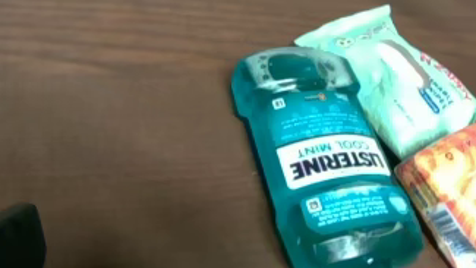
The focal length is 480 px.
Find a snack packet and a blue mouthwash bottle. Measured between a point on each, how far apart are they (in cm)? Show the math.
Snack packet: pixel (463, 186), depth ~ 23.7 cm
Blue mouthwash bottle: pixel (343, 216), depth ~ 21.2 cm
Gap in the image plane ~ 6.5 cm
Depth gap = 23.7 - 21.2 = 2.5 cm
Total distance = sqrt(gap in the image plane**2 + depth gap**2) = sqrt(6.5**2 + 2.5**2) = 7.0 cm
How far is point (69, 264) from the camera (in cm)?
21.0
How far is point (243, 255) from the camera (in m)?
0.23
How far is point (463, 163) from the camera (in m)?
0.24
